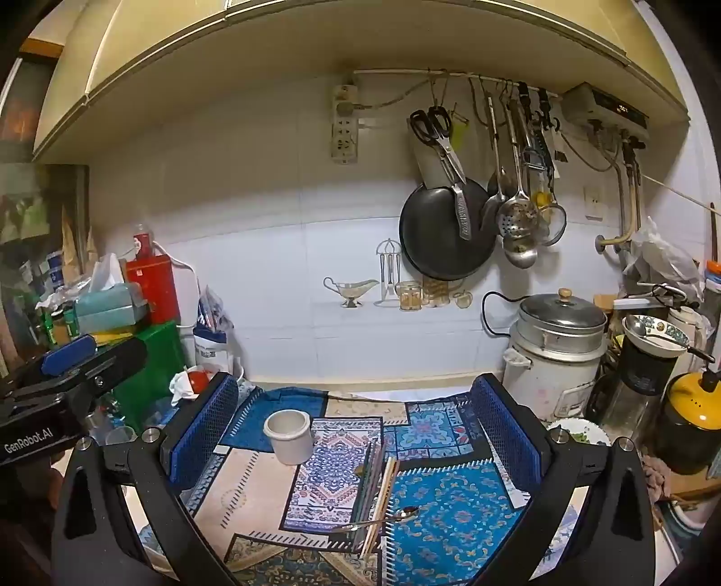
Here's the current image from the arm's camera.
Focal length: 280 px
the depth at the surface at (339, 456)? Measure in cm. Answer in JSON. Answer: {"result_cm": 51.9}
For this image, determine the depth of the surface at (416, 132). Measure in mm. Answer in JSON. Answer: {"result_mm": 509}
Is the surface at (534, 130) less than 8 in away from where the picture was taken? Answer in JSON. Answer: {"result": false}
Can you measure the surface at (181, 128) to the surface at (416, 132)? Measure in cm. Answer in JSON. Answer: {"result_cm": 65.2}
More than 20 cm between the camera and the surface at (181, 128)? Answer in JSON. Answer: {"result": true}
